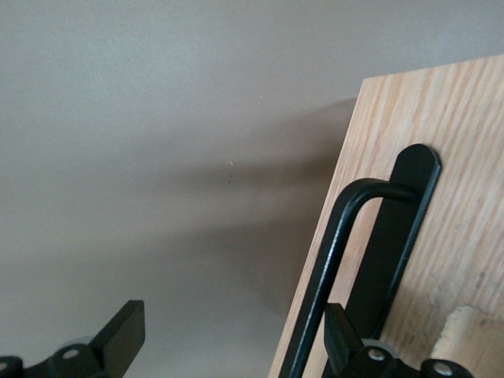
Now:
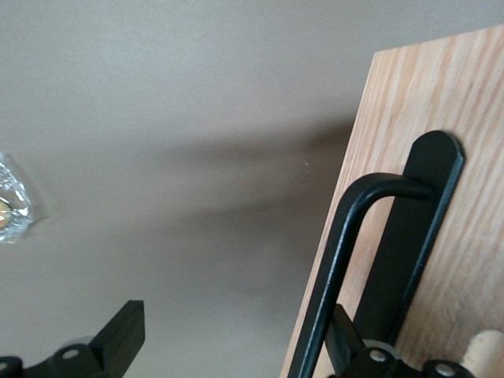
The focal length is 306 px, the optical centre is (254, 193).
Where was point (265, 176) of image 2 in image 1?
[189, 174]
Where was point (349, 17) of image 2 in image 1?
[272, 25]
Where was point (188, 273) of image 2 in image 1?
[107, 272]
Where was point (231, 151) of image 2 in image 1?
[154, 147]
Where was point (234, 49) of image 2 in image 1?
[157, 45]
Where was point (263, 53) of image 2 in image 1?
[187, 52]
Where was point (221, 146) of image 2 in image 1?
[144, 140]
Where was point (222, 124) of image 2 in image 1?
[145, 118]
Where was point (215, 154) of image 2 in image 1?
[137, 149]
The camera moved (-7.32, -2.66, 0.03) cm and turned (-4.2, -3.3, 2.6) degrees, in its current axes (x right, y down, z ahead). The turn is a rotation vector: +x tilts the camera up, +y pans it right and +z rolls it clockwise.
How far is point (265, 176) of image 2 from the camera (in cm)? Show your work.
Match in image 1: (189, 174)
Lens distortion: small
Without the rotation = (189, 174) rotated by (4.2, 3.3, -2.6) degrees = (206, 154)
Parallax in x = 206 - 265 = -59 px
Pixels from centre = 206 - 254 = -48 px
Depth = (focal length × move right - pixels from centre × move ahead) / parallax = (306 × (-7.32) - (-48) × 0.03) / (-59) = (-2239.92 - (-1.44)) / (-59) = -2238.48 / (-59) = 37.9 cm
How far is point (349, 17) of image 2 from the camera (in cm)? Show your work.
Match in image 1: (272, 25)
Lens distortion: small
Without the rotation = (272, 25) rotated by (4.2, 3.3, -2.6) degrees = (282, -7)
Parallax in x = 282 - 349 = -67 px
Pixels from centre = 282 - 254 = 28 px
Depth = (focal length × move right - pixels from centre × move ahead) / parallax = (306 × (-7.32) - 28 × 0.03) / (-67) = (-2239.92 - 0.84) / (-67) = -2240.76 / (-67) = 33.4 cm
